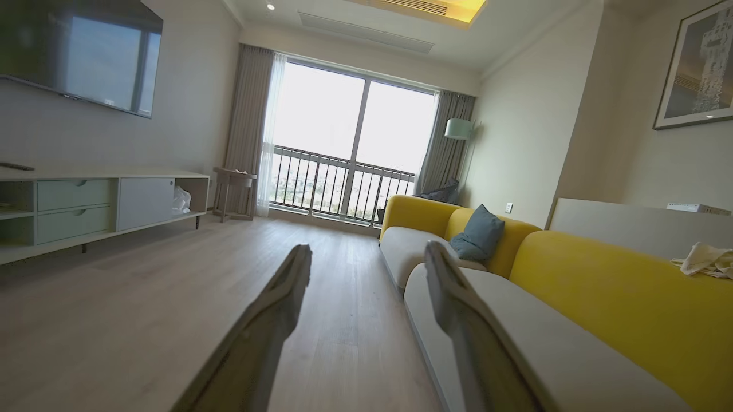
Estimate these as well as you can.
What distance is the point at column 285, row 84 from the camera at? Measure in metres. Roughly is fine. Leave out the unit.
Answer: 3.5
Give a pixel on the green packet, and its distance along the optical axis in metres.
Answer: No green packet in this image
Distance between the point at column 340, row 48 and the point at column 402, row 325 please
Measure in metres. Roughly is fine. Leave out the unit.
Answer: 3.1
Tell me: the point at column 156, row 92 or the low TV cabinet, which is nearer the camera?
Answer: low TV cabinet
